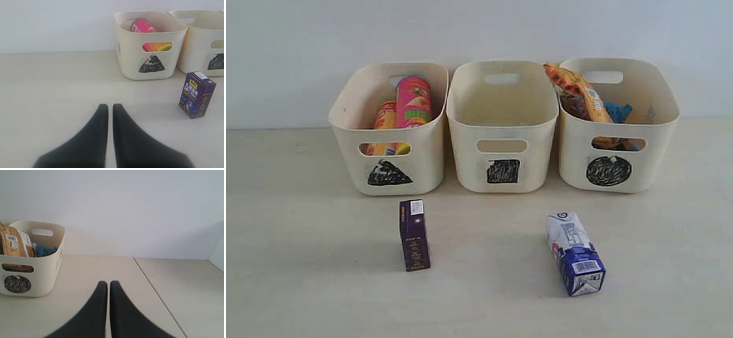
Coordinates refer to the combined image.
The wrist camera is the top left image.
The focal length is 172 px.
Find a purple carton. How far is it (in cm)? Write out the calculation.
Pixel: (196, 94)
Edge pixels: (187, 115), (203, 74)
Size in the image = sqrt((203 - 187)^2 + (115 - 74)^2) = 44 px
True size: about 9.4 cm
Depth = focal length * true size / size in the image = 172 * 9.4 / 44 = 36.7 cm
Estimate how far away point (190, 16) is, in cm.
65.2
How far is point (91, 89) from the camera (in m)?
0.47
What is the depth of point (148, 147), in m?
0.06
